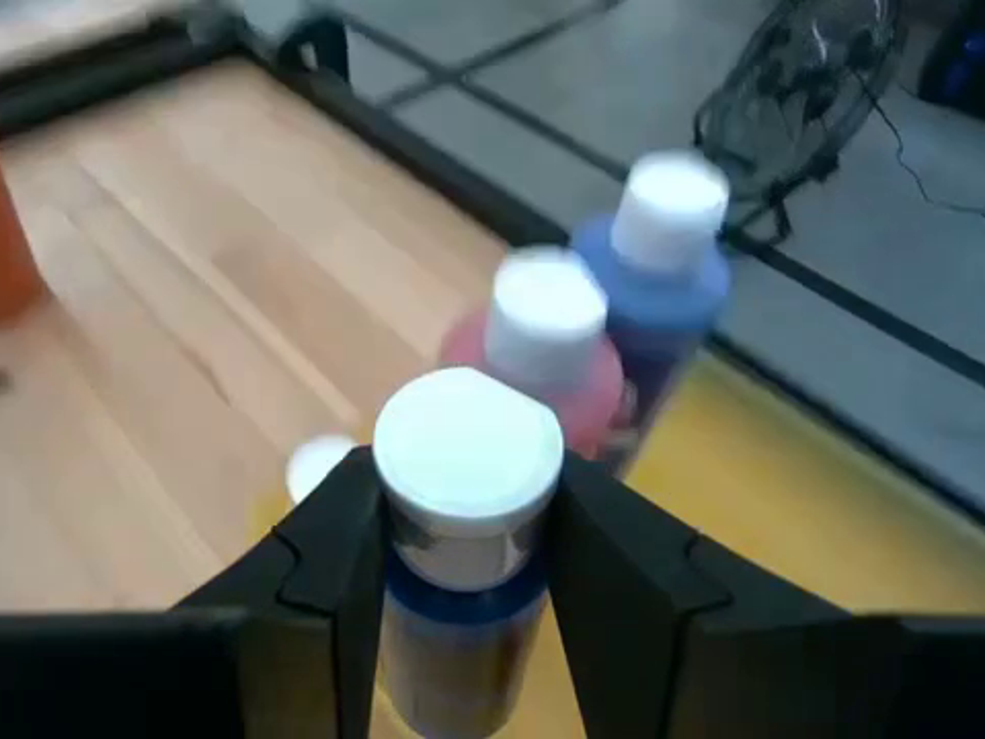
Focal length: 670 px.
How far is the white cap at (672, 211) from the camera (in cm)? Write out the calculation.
Physical size ≈ 2.7 cm
Edge pixels: (624, 195), (719, 227)
Size in pixels = √((719 − 624)² + (227 − 195)²) = 100 px
Distance = focal length × physical size / size in pixels = 670 × 2.7 / 100 = 18.1 cm
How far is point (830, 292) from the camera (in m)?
1.587
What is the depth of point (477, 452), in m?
0.092
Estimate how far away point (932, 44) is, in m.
2.315
